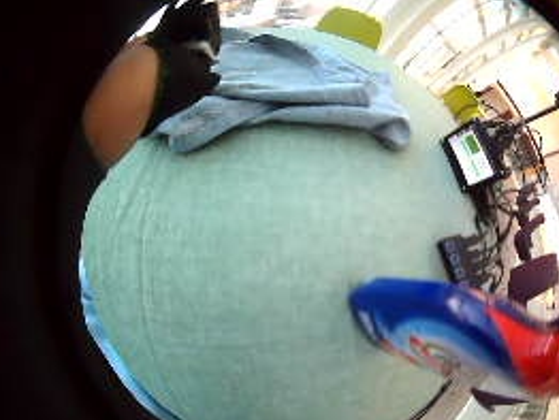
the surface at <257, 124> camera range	18.4 centimeters.
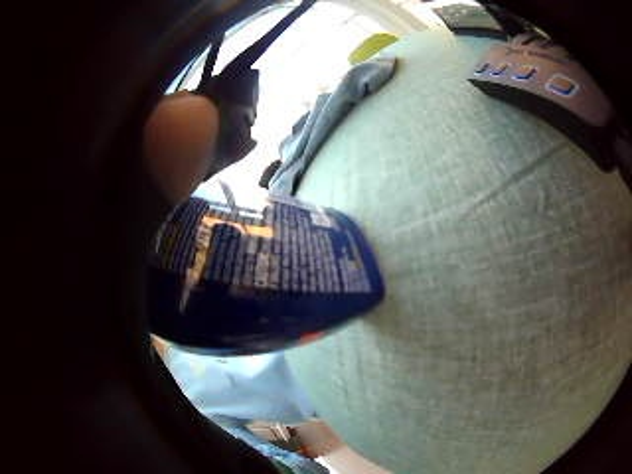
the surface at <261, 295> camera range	4.0 centimeters.
